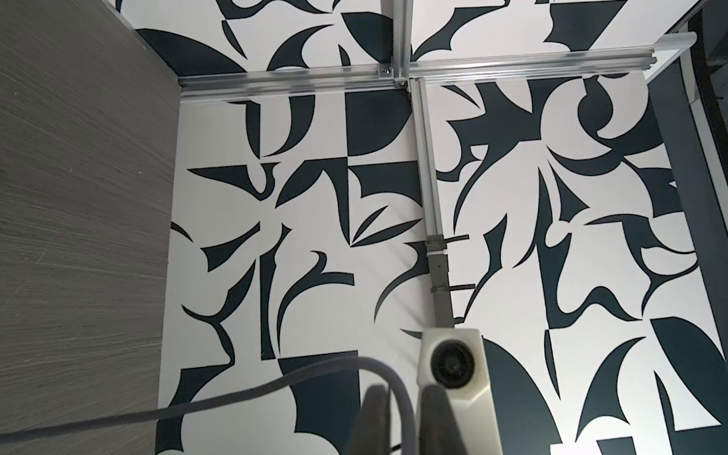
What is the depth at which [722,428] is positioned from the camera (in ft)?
2.118

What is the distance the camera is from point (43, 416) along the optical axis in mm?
448

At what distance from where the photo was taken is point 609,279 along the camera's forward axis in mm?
696

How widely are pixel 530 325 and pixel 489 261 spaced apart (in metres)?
0.123

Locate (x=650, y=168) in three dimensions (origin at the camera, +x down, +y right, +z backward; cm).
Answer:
(-10.8, 55.8, -72.3)

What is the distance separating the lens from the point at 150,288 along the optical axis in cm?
63.6

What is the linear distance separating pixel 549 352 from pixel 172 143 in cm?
73.9

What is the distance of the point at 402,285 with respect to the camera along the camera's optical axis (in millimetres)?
725

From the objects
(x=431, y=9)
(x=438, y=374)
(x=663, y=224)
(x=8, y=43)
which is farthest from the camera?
(x=663, y=224)

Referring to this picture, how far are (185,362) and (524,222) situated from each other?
0.641 meters

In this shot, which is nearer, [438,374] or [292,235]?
[438,374]

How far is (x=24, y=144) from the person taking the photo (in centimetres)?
42.5

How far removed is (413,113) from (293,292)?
0.386 m

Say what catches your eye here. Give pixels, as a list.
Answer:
- thin cable [186, 410]

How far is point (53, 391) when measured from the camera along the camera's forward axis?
461 millimetres

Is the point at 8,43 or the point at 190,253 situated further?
the point at 190,253

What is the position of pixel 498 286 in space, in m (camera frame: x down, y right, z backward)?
(0.097, 0.245, -0.710)

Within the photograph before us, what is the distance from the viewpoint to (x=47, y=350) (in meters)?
0.454
